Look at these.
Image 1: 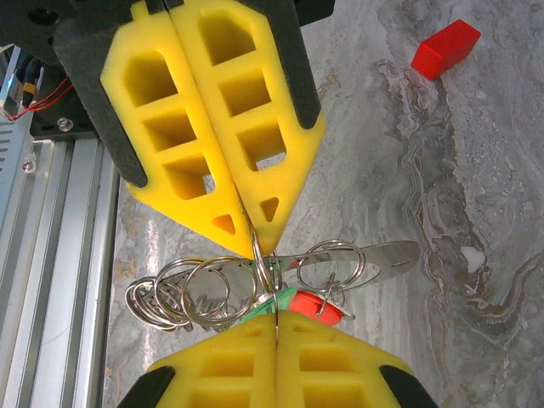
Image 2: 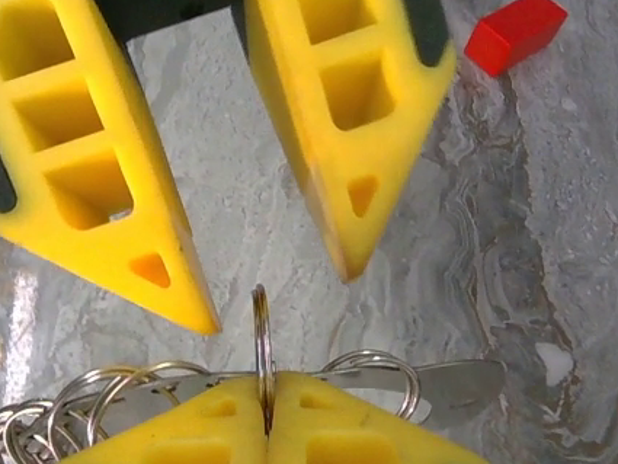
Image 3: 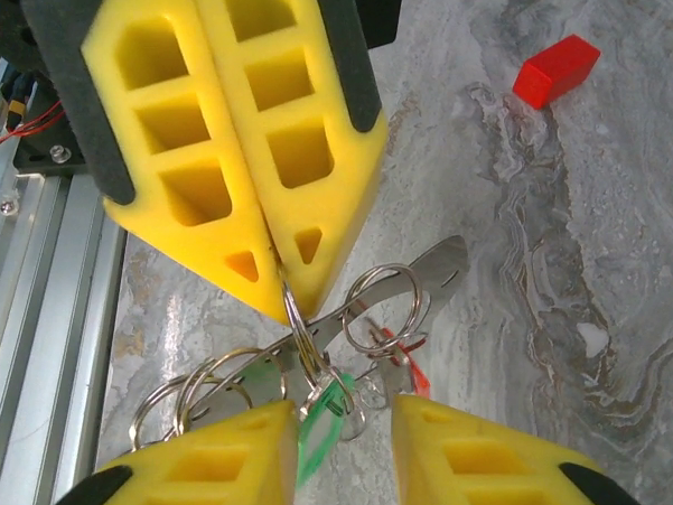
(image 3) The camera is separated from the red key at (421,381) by two hundred forty-seven millimetres.
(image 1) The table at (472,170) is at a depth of three hundred two millimetres.
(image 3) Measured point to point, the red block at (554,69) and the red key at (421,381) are two hundred sixty millimetres apart.
